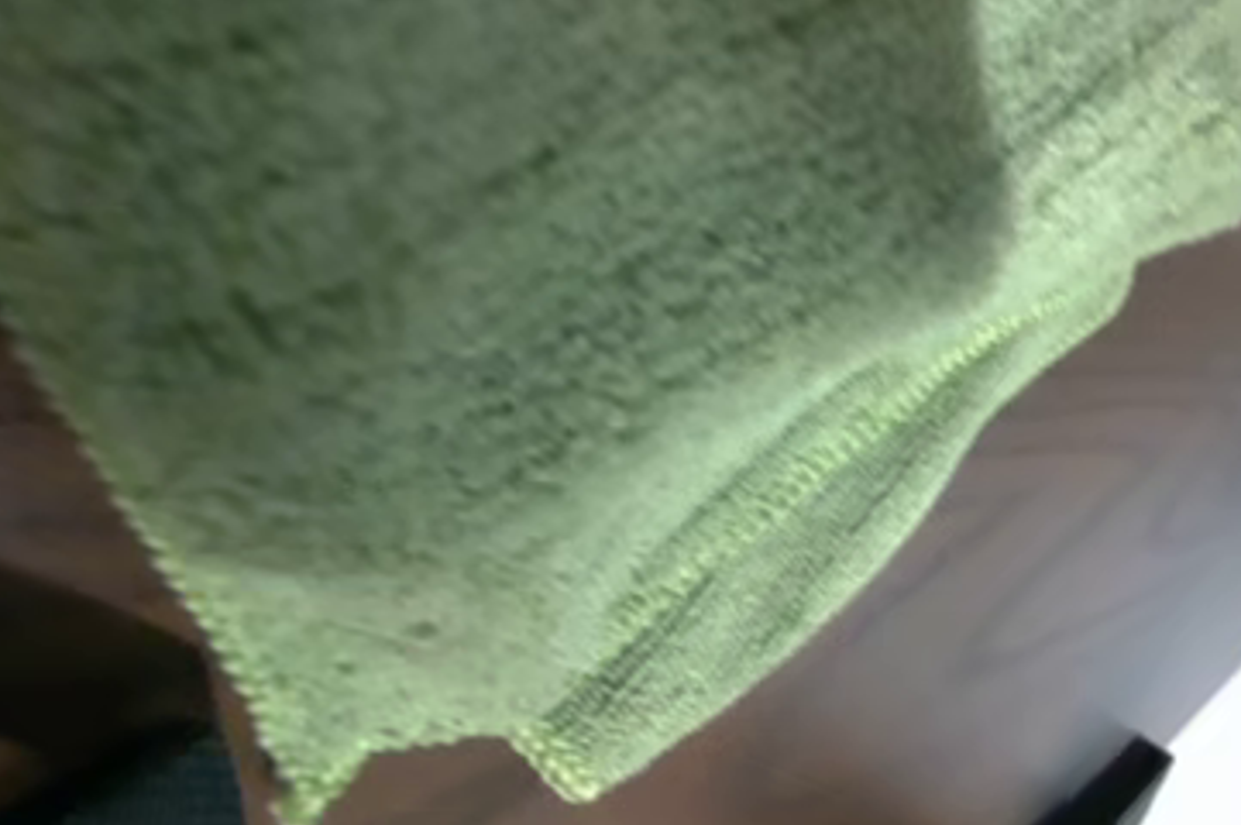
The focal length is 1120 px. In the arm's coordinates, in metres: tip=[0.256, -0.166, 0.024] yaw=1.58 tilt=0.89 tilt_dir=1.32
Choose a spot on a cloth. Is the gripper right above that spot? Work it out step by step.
Cloth: at (565, 132)
Spot straight below the gripper: (556, 648)
Offset right in the image ~ 0.003 m
Offset up in the image ~ 0.053 m
Image right, in the arm's axes = (cos(yaw), sin(yaw)) = (cos(1.58), sin(1.58)) = (-0.009, 1.000)
Image up, in the arm's axes = (-sin(yaw), cos(yaw)) = (-1.000, -0.009)
Move = offset right * image right + offset up * image up = 0.003 * (-0.009, 1.000) + 0.053 * (-1.000, -0.009) = (-0.053, 0.003) m
Target = tip + move = (0.256, -0.166) + (-0.053, 0.003) = (0.203, -0.163) m
Length of the move = sqrt((-0.053)**2 + 0.003**2) = 0.053 m
Lined up (within 0.02 m)? 0.053 >= 0.02, so no
